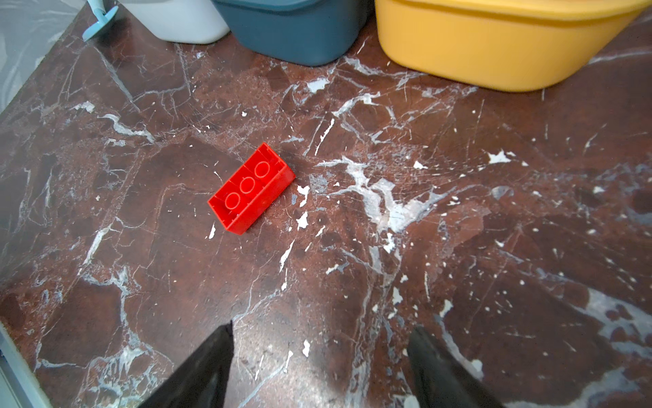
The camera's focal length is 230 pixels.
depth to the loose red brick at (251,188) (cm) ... 18.3
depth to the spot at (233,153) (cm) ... 22.0
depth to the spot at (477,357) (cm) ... 12.7
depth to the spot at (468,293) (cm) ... 13.7
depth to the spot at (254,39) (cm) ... 21.9
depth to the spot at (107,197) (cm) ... 25.2
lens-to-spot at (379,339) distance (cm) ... 14.2
